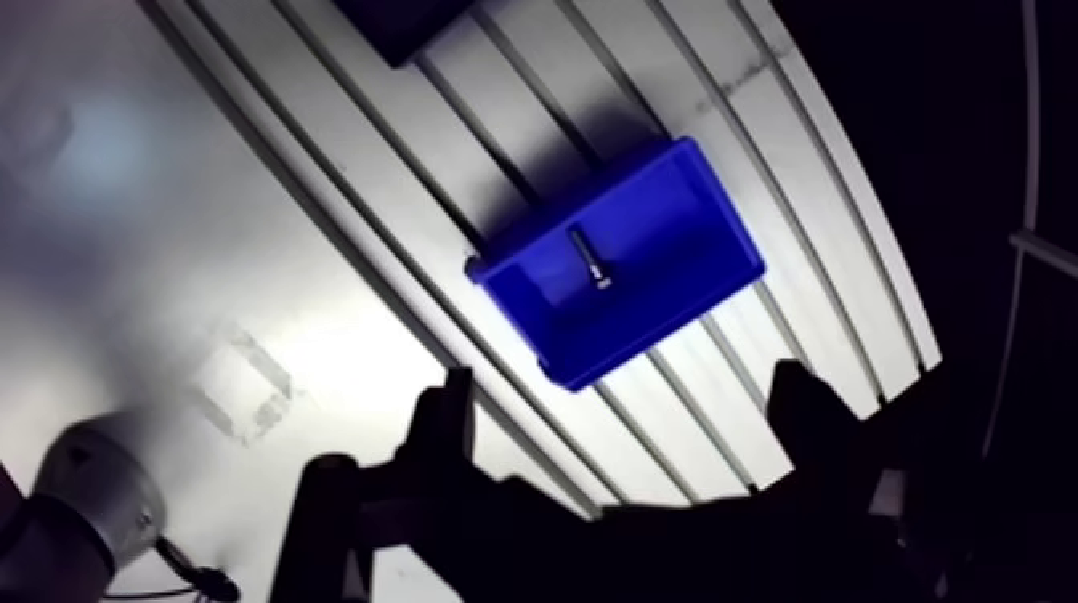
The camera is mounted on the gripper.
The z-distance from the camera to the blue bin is 42.8 cm.
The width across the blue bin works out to 11.1 cm.
